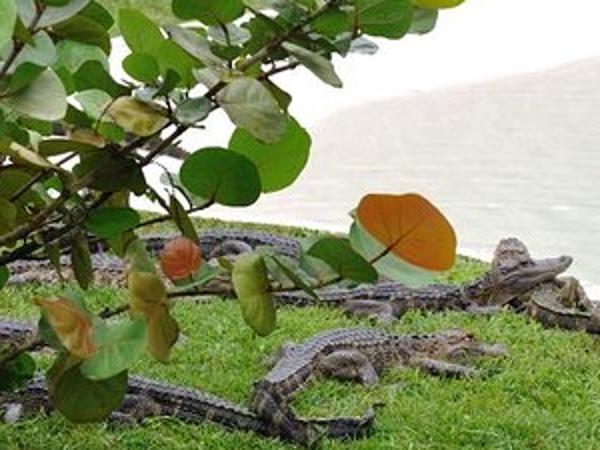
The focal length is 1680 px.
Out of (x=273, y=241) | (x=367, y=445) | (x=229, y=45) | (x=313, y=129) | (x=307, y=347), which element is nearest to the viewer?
(x=229, y=45)

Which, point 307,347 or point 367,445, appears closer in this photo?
point 367,445

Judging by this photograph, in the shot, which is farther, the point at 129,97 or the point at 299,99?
the point at 299,99

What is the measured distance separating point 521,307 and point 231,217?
2.16 meters

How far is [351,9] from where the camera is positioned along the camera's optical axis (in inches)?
145

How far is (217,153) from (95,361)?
1.79ft

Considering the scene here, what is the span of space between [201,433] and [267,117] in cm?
144

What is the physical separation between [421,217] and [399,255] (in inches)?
4.3

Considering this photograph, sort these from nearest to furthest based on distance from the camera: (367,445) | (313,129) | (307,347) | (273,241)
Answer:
(367,445), (307,347), (273,241), (313,129)

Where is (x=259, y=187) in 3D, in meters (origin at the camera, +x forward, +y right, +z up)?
(3.80, -0.09, 0.09)

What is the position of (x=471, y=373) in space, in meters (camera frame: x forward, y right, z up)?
(5.54, 0.57, -0.49)

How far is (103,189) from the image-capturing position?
152 inches

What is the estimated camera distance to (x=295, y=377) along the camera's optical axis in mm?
5258

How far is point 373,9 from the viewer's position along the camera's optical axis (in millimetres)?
3652

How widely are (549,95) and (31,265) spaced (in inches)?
222

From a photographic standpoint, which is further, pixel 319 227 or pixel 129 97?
pixel 319 227

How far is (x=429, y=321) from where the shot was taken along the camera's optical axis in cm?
631

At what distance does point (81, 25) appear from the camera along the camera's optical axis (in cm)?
382

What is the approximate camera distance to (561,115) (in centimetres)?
1103

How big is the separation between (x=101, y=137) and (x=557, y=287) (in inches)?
122

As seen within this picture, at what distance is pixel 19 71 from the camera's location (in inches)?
143

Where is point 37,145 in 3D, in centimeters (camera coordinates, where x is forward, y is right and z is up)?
(389, -60, 18)

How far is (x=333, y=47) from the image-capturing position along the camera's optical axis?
378 centimetres
